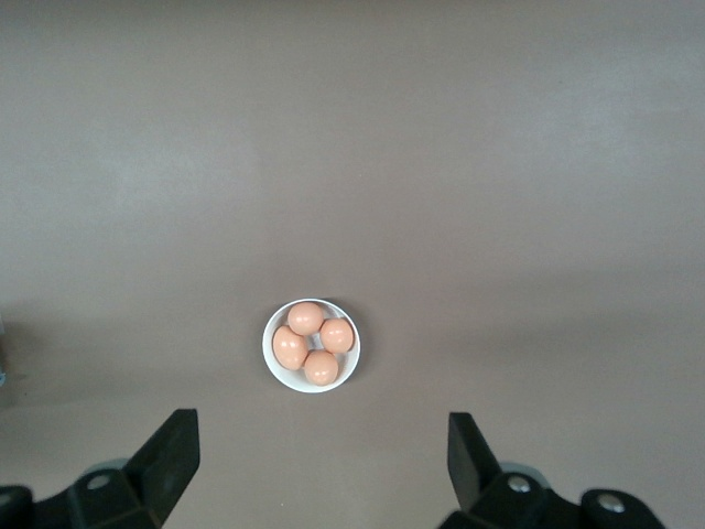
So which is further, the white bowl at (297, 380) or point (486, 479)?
white bowl at (297, 380)
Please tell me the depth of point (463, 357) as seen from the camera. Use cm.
56
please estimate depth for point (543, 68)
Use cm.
51
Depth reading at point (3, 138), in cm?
54
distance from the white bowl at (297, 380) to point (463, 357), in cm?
22
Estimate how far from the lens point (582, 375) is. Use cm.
56
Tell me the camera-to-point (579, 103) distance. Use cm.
51
